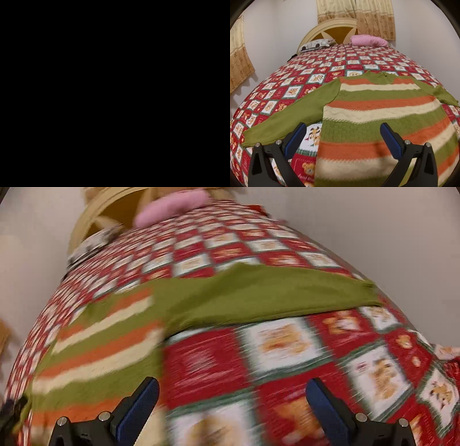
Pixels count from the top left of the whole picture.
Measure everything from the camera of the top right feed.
need distance the pillow at pixel (367,40) to the sweater at pixel (381,115)
Report lengths in centimeters. Round it. Number only. 118
What is the distance between point (406,130) and the quilt at pixel (316,71), measured point to point? Report lengths in centimeters. Round it. Number only. 48
Point (310,38) from point (381,33), distance? Report lengths in centimeters. Round it. Number only. 138
Farther one, point (310,38) or the sweater at pixel (381,115)? point (310,38)
Is the pillow at pixel (367,40) farther from the camera than the quilt at pixel (316,71), or is it the other way around? pillow
Is point (371,62) more than 80 centimeters from where the picture was taken? Write 1 for yes and 0 for no. 0
Range to point (321,138)? Report lengths in centimeters. Round it. Number only. 16
